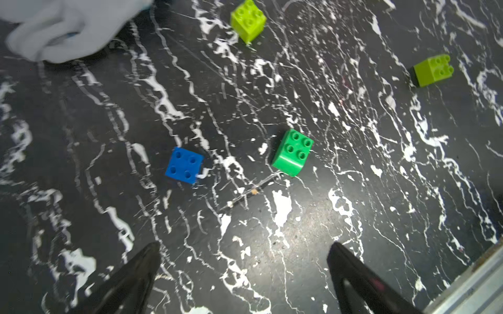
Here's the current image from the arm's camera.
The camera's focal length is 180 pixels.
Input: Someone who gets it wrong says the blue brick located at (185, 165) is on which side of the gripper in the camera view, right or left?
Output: right
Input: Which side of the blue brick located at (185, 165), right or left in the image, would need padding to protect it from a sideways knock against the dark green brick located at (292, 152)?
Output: right
